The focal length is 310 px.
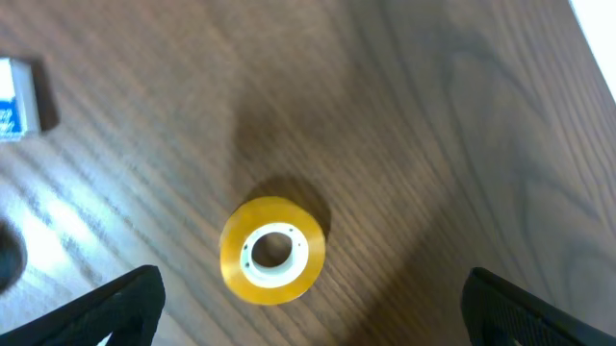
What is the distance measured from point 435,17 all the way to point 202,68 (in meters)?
0.14

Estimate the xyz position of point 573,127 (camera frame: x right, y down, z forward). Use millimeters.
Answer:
(202, -35, 238)

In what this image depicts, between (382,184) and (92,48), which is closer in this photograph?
(92,48)

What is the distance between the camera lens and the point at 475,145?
0.21 m

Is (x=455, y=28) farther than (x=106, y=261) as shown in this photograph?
Yes

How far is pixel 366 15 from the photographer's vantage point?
179 mm

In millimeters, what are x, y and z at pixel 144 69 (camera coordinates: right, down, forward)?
(-80, -50, 150)

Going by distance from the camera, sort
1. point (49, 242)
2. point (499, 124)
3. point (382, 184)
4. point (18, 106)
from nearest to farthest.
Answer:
point (18, 106) → point (49, 242) → point (382, 184) → point (499, 124)

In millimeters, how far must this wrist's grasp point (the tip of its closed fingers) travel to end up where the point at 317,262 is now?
76

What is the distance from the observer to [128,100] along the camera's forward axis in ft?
0.49

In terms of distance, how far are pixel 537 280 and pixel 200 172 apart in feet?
0.88

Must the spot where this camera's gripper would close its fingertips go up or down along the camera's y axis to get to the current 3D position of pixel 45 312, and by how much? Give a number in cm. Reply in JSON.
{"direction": "down", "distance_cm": 3.5}

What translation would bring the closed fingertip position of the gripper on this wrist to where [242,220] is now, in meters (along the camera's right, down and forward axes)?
(-0.033, -0.010, 0.062)

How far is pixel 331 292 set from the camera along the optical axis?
0.641 ft

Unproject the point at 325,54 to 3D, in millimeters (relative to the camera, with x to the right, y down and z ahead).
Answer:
(9, -67, 175)

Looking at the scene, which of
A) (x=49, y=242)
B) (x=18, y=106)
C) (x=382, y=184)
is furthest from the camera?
(x=382, y=184)

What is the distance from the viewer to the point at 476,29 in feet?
0.66

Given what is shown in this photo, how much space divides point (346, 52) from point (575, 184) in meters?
0.22

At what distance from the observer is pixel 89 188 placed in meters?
0.15

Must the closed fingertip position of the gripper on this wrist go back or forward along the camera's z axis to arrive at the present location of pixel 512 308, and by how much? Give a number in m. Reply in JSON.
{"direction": "back", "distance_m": 0.023}

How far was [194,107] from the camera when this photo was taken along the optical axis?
0.16 m

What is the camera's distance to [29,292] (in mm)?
148

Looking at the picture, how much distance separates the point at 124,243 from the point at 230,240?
0.05 meters

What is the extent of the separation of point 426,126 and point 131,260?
0.19 metres

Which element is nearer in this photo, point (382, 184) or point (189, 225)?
point (189, 225)

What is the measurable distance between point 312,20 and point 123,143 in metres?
0.12

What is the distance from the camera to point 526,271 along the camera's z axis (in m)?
0.24
